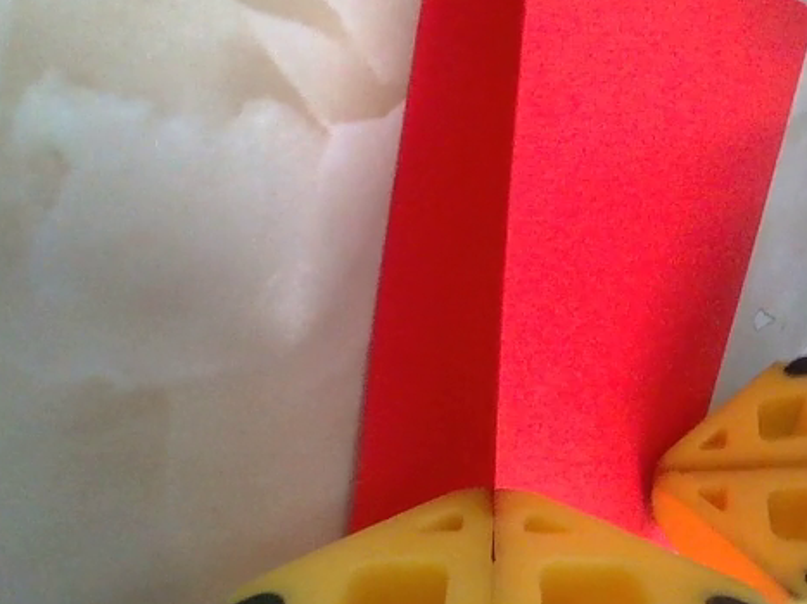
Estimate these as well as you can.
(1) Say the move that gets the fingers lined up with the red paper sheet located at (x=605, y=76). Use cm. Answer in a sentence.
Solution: Centering the claw on the red paper sheet means moving it 1.7cm to the right and 5.3cm up.
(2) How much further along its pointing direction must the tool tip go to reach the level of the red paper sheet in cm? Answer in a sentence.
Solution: In the gripper's forward direction, the gap from the tips to the red paper sheet measures 4.0cm.
